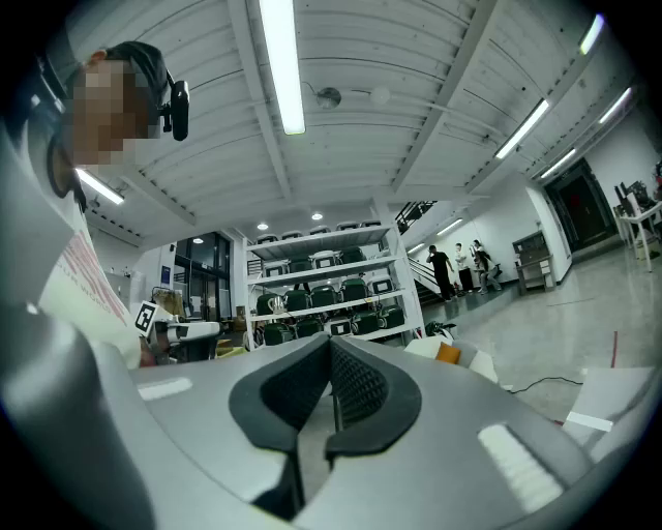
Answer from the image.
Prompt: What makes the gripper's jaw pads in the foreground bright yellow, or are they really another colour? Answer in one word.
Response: Black

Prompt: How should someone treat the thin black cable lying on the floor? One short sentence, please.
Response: Step over it or move it aside so nobody trips.

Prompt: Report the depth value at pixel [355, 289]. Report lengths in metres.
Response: around 1.79m

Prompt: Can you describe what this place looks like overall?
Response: It's a spacious indoor workspace with a pale ribbed ceiling, long strip lights and a smooth floor. A shelving unit full of dark and white items stands in the middle, with a few people standing near a staircase beyond it. Someone wearing headgear is close by on the left, and a gripper's dark jaws are in the foreground.

